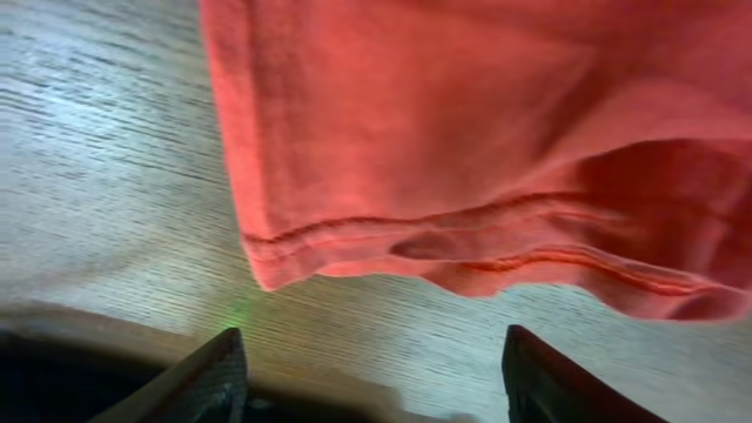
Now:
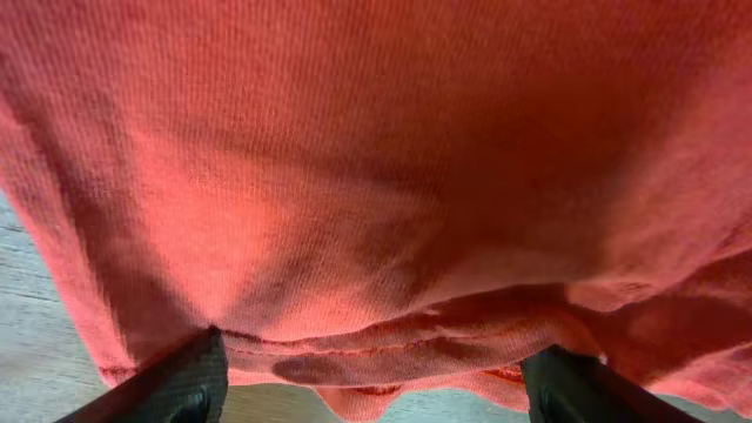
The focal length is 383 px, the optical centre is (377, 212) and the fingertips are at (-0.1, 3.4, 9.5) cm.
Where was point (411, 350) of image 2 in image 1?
[526, 225]
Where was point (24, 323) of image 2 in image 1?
[178, 205]
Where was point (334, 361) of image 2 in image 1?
[450, 239]
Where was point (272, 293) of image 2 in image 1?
[407, 162]
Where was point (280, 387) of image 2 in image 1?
[387, 280]
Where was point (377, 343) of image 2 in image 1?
[494, 221]
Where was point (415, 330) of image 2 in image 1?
[532, 203]
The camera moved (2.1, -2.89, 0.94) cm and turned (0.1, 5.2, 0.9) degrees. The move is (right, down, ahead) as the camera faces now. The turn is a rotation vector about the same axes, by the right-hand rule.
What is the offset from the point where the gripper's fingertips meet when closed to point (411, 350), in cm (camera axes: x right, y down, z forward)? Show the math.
In image 1: (526, 225)
Lens distortion: small
With the camera's turn undone = (526, 225) rotated by (-0.1, -5.2, -0.9) degrees = (487, 223)
Disparity in y = 223 - 350 = -127 px
Pixels from centre = 223 - 212 = 11 px
Depth = (focal length · move down - pixels from centre · move ahead) / disparity = (383 · (-2.89) - 11 · 0.94) / (-127) = (-1106.87 - 10.34) / (-127) = -1117.21 / (-127) = 8.8 cm
Right of the camera = (x - centre x) · depth / focal length = (411 - 377) · 8.8 / 383 = 0.8 cm
Down from the camera = (y - centre y) · depth / focal length = (350 - 212) · 8.8 / 383 = 3.2 cm
Offset = (right, down, depth) - fingertips = (0.8, 3.2, 8.8) - (-0.1, 3.4, 9.5) = (0.9, -0.2, -0.7) cm
Between the fingers? yes
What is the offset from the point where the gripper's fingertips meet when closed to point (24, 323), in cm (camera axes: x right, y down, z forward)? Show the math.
In image 1: (178, 205)
Lens distortion: small
With the camera's turn undone = (178, 205) rotated by (-0.1, -5.2, -0.9) degrees = (131, 209)
Disparity in y = 209 - 323 = -114 px
Pixels from centre = 209 - 212 = -3 px
Depth = (focal length · move down - pixels from centre · move ahead) / disparity = (383 · (-2.89) - (-3) · 0.94) / (-114) = (-1106.87 - (-2.82)) / (-114) = -1104.05 / (-114) = 9.7 cm
Right of the camera = (x - centre x) · depth / focal length = (24 - 377) · 9.7 / 383 = -8.9 cm
Down from the camera = (y - centre y) · depth / focal length = (323 - 212) · 9.7 / 383 = 2.8 cm
Offset = (right, down, depth) - fingertips = (-8.9, 2.8, 9.7) - (-0.1, 3.4, 9.5) = (-8.8, -0.6, 0.2) cm
Between the fingers? no
